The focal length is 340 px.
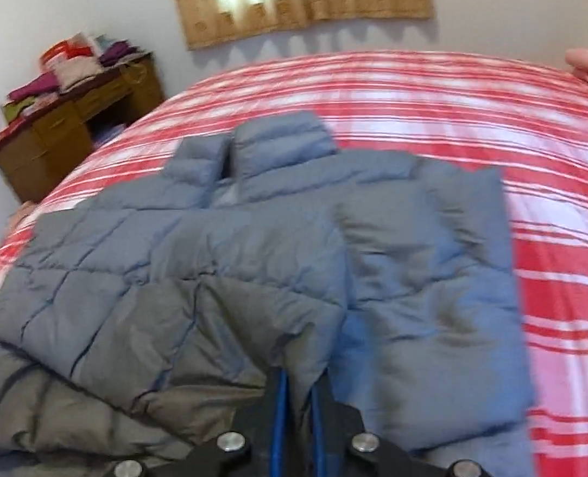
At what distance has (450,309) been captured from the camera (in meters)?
0.152

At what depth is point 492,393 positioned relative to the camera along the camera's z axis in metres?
0.114

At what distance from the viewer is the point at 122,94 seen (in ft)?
5.975

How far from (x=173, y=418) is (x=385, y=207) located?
0.584ft

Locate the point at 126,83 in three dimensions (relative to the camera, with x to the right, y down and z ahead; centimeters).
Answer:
(-107.3, -107.0, 183.1)

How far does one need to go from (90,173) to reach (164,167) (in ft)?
1.005

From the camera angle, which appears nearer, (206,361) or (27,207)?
(206,361)

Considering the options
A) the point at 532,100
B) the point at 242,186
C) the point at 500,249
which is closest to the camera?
the point at 500,249

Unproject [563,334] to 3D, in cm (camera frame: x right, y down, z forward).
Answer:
(17.1, 5.1, 15.2)

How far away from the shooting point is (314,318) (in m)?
0.123

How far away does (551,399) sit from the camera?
4.91 inches

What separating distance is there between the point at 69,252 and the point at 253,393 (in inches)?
8.94

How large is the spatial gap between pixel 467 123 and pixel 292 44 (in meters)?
1.837

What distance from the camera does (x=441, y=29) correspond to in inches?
61.30

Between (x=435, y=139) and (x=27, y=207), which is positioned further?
(x=27, y=207)

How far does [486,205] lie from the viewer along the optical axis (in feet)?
0.663

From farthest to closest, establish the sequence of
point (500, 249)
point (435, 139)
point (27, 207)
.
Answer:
point (27, 207), point (435, 139), point (500, 249)

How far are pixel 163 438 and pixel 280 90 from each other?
713 mm

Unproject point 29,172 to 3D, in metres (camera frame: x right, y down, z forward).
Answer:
(-1.445, -0.441, 1.397)

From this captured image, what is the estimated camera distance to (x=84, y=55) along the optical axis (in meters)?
1.715

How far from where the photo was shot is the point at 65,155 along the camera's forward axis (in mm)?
1448

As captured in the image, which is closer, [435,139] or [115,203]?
[115,203]

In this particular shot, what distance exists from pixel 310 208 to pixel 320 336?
0.136 meters
